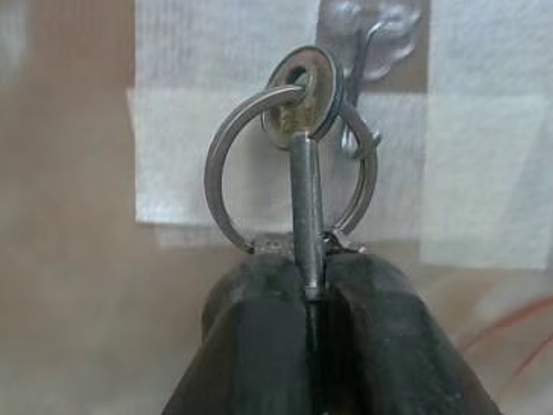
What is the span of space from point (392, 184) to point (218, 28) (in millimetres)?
48

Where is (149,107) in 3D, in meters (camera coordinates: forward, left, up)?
(0.117, 0.025, 0.019)

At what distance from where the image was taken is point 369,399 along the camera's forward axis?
0.208 ft

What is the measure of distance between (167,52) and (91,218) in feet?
0.121

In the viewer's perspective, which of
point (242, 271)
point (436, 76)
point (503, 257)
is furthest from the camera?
point (503, 257)

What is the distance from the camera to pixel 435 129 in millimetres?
129

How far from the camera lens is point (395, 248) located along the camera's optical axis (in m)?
0.138

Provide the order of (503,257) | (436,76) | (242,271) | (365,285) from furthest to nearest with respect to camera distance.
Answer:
(503,257) > (436,76) > (242,271) > (365,285)

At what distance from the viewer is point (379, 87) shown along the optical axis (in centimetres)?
12.3

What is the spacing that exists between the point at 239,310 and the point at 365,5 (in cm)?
7.0

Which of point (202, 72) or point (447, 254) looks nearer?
point (202, 72)

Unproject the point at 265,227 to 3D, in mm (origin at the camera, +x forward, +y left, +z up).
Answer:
(137, 3, -5)

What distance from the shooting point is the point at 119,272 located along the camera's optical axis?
0.425 ft

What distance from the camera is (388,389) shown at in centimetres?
6.3

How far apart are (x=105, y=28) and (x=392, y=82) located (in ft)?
0.183

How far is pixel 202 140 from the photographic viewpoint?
0.121m

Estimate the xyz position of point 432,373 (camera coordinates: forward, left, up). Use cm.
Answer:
(6.4, -1.6, -1.8)

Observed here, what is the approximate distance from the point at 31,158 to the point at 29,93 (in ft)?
0.041

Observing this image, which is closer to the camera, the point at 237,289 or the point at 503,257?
the point at 237,289

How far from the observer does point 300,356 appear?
0.217 feet

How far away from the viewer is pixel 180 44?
114 mm

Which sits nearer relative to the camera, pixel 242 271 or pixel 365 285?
pixel 365 285
